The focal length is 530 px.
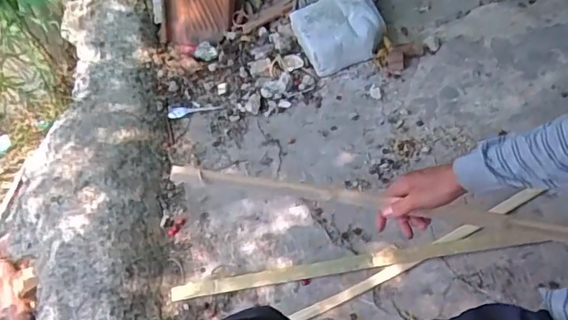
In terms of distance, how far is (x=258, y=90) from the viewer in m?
1.475

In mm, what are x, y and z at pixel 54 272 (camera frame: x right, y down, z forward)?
(-476, 233, 1131)

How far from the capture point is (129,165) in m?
1.333

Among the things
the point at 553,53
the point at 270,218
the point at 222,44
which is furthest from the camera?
the point at 222,44

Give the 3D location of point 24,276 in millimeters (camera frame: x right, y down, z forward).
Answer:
(-751, 338, 1582)

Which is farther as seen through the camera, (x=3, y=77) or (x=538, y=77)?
(x=3, y=77)

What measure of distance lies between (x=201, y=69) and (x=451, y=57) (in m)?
0.713

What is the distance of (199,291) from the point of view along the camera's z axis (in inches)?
43.94

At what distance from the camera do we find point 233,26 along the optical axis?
5.402ft

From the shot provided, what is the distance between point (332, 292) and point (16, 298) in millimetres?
1055

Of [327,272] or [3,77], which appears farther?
[3,77]

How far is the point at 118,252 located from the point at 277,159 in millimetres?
430

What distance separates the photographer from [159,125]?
1.454 metres

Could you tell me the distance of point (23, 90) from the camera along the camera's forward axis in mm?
2043

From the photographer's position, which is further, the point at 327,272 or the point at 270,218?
the point at 270,218

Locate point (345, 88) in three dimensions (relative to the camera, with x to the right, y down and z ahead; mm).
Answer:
(167, -195, 1447)

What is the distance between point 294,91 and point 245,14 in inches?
14.47

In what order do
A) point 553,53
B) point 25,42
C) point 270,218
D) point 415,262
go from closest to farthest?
point 415,262, point 270,218, point 553,53, point 25,42

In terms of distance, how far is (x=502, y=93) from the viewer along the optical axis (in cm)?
130.3

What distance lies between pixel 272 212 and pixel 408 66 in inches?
22.46

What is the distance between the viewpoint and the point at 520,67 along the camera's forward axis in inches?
52.70

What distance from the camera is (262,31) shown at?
1622mm

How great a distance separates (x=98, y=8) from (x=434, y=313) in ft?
4.346
